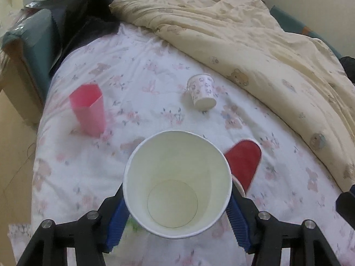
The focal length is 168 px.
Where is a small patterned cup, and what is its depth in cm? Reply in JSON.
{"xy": [202, 94], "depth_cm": 36.4}
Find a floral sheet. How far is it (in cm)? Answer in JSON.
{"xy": [136, 79], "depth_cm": 41.6}
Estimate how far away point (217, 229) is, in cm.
25.7
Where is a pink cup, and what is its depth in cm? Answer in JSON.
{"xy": [88, 109], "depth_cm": 24.9}
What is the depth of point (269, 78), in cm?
39.4
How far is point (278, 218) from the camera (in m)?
0.273
